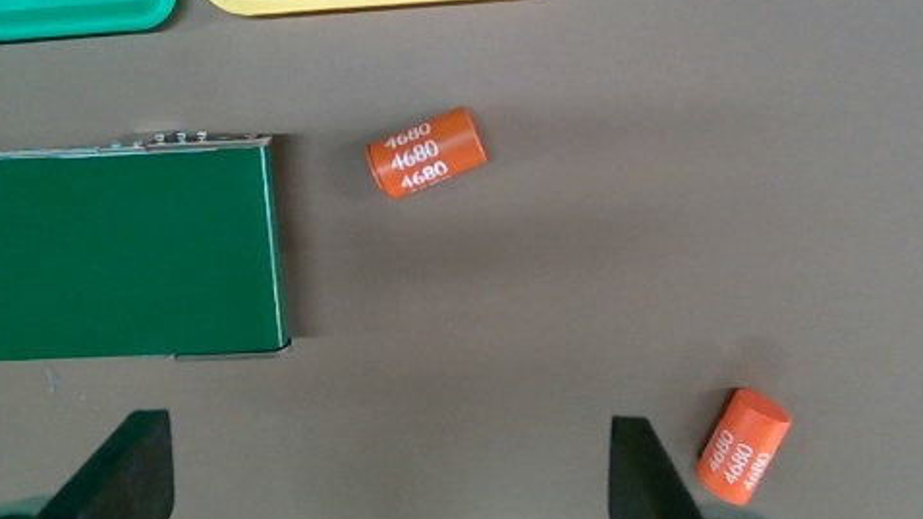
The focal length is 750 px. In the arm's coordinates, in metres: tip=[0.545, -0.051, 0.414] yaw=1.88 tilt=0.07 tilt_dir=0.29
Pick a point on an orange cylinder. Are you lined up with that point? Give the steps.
Orange cylinder: at (439, 149)
Where the gripper would land: (427, 146)
Gap right in the image ≈ 0.008 m
Gap up in the image ≈ -0.001 m
Image right, in the arm's axes = (cos(yaw), sin(yaw)) = (cos(1.88), sin(1.88)) = (-0.304, 0.953)
Image up, in the arm's axes = (-sin(yaw), cos(yaw)) = (-0.953, -0.304)
Move = gap right × image right + gap up × image up = 0.008 × (-0.304, 0.953) + (-0.001) × (-0.953, -0.304) = (-0.001, 0.008) m
Goal = tip + move = (0.545, -0.051) + (-0.001, 0.008) = (0.544, -0.043) m
Length of the move = √((-0.001)² + 0.008²) = 0.008 m
Lined up (within 0.02 m)? 0.008 < 0.02, so yes
